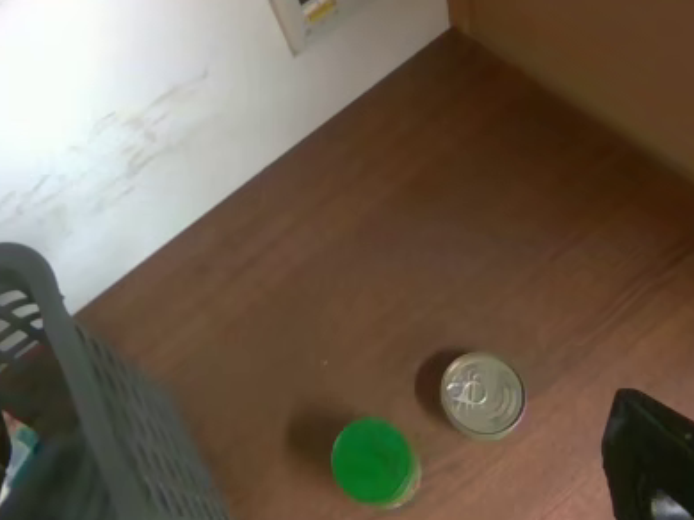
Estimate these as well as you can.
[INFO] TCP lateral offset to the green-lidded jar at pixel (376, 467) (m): right: 0.053
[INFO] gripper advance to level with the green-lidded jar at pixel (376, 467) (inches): 10.6
